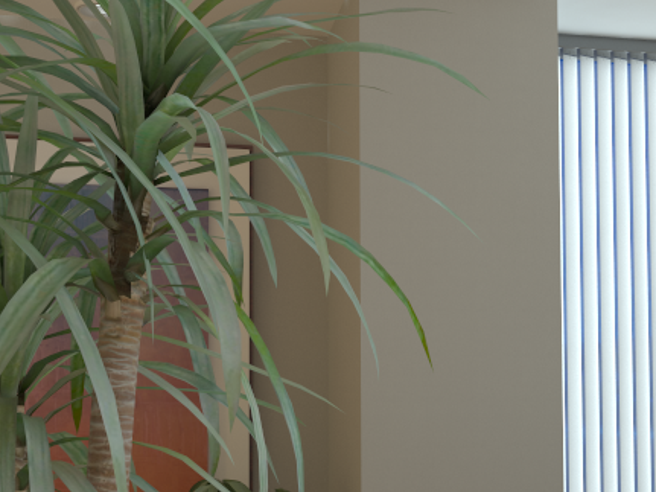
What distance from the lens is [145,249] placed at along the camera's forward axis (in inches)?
47.1

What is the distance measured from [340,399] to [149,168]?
14.6 ft

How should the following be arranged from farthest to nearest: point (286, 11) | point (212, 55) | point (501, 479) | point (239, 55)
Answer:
point (286, 11), point (501, 479), point (239, 55), point (212, 55)

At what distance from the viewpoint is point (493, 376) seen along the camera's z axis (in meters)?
5.11

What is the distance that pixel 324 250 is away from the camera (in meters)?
1.12

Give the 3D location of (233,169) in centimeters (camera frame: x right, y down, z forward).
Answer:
(-40, -33, 601)

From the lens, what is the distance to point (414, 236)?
515 centimetres

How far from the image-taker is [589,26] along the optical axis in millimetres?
5928

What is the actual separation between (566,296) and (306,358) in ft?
3.92

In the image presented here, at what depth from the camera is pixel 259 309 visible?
597cm

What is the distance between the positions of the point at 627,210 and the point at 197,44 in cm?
510

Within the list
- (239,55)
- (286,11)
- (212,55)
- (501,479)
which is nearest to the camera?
(212,55)

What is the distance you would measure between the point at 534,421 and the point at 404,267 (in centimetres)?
78

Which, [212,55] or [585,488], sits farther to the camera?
[585,488]

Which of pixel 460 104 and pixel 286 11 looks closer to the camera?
pixel 460 104

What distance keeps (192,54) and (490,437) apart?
13.2ft

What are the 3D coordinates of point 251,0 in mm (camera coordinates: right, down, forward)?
(-302, -1004, 5721)

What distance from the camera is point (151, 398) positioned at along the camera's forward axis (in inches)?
229

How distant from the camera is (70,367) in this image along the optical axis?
1443 mm

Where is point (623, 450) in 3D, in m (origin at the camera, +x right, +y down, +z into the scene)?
(1.33, 0.92, 5.91)

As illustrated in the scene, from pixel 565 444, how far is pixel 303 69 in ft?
6.73

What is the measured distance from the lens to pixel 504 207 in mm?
5211
